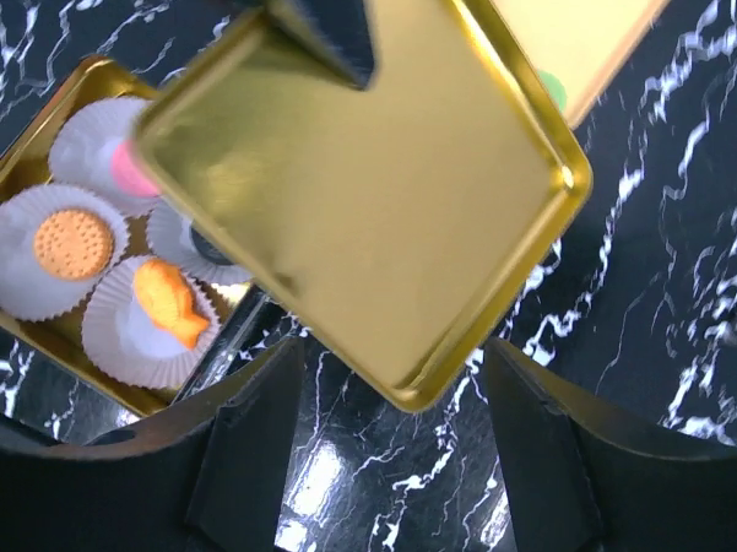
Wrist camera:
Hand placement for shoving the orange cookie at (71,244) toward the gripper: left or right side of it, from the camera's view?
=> Left.
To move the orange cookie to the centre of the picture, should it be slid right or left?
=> Right.
